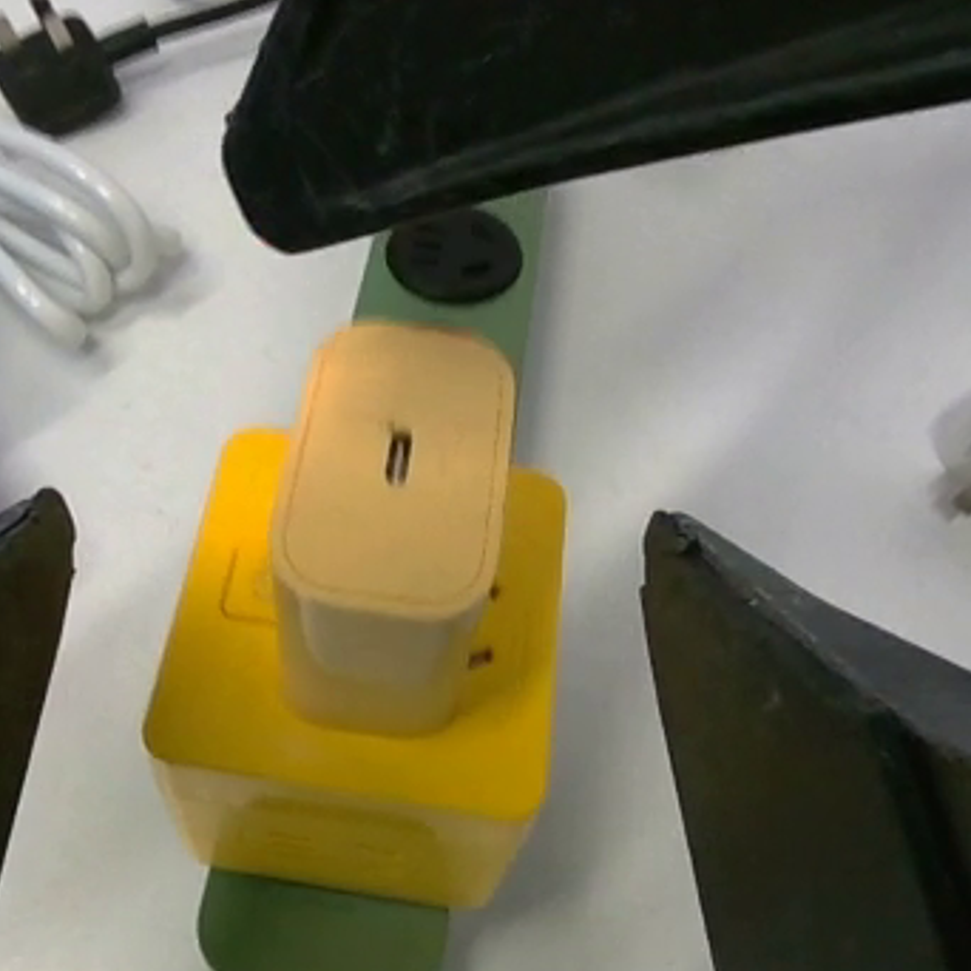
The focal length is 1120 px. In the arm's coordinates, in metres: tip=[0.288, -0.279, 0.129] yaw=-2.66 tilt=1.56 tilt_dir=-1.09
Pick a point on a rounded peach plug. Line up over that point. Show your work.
Rounded peach plug: pixel (390, 484)
Where the gripper would land: (354, 533)
Gap right in the image ~ 0.004 m
Gap up in the image ~ -0.002 m
Image right, in the arm's axes = (cos(yaw), sin(yaw)) = (cos(-2.66), sin(-2.66)) = (-0.886, -0.463)
Image up, in the arm's axes = (-sin(yaw), cos(yaw)) = (0.463, -0.886)
Move = gap right * image right + gap up * image up = 0.004 * (-0.886, -0.463) + (-0.002) * (0.463, -0.886) = (-0.004, 0.000) m
Goal = tip + move = (0.288, -0.279) + (-0.004, 0.000) = (0.284, -0.279) m
Length of the move = sqrt((-0.004)**2 + 0.000**2) = 0.004 m
Lined up to begin with (within 0.02 m)? 0.004 < 0.02, so yes
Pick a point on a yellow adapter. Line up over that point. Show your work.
Yellow adapter: pixel (350, 793)
Where the gripper would land: (354, 533)
Gap right in the image ~ 0.000 m
Gap up in the image ~ -0.025 m
Image right, in the arm's axes = (cos(yaw), sin(yaw)) = (cos(-2.66), sin(-2.66)) = (-0.886, -0.463)
Image up, in the arm's axes = (-sin(yaw), cos(yaw)) = (0.463, -0.886)
Move = gap right * image right + gap up * image up = 0.000 * (-0.886, -0.463) + (-0.025) * (0.463, -0.886) = (-0.012, 0.022) m
Goal = tip + move = (0.288, -0.279) + (-0.012, 0.022) = (0.276, -0.257) m
Length of the move = sqrt((-0.012)**2 + 0.022**2) = 0.025 m
Lined up to begin with (within 0.02 m)? 0.025 >= 0.02, so no
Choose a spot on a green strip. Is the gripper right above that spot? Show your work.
Green strip: pixel (322, 963)
Where the gripper would land: (354, 533)
Gap right in the image ~ -0.004 m
Gap up in the image ~ -0.035 m
Image right, in the arm's axes = (cos(yaw), sin(yaw)) = (cos(-2.66), sin(-2.66)) = (-0.886, -0.463)
Image up, in the arm's axes = (-sin(yaw), cos(yaw)) = (0.463, -0.886)
Move = gap right * image right + gap up * image up = -0.004 * (-0.886, -0.463) + (-0.035) * (0.463, -0.886) = (-0.013, 0.033) m
Goal = tip + move = (0.288, -0.279) + (-0.013, 0.033) = (0.275, -0.246) m
Length of the move = sqrt((-0.013)**2 + 0.033**2) = 0.035 m
Lined up (within 0.02 m)? 0.035 >= 0.02, so no
